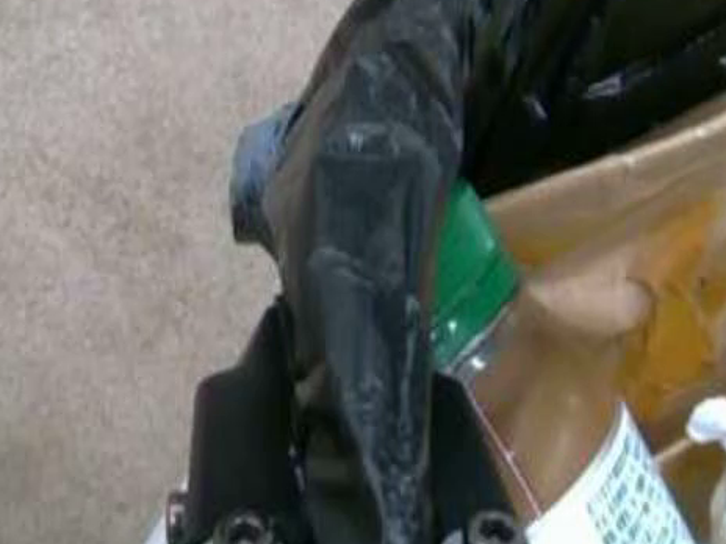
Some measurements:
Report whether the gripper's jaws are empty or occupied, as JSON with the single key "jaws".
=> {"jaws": "occupied"}
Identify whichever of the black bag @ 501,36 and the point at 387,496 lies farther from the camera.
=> the black bag @ 501,36
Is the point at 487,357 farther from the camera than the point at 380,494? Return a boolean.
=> true
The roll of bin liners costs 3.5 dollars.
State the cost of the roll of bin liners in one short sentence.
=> The roll of bin liners costs 3.5 dollars.
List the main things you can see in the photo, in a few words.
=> black plastic, gripper jaws, green-topped item, tan container, printed white label, beige speckled surface
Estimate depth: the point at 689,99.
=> 17.2cm
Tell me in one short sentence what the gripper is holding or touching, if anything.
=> The gripper is holding a bunched piece of shiny black plastic that looks like a bag.
